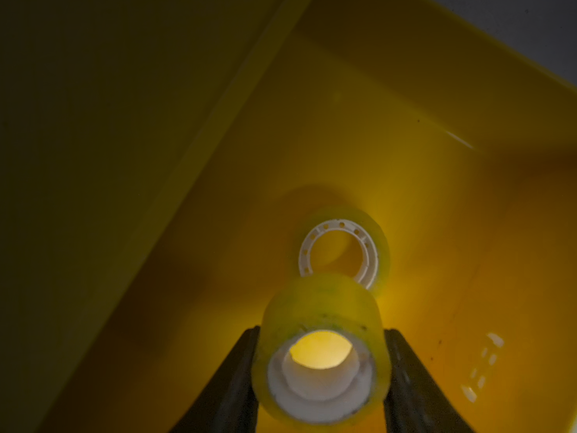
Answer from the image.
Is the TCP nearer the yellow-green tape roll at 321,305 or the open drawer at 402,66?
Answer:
The yellow-green tape roll
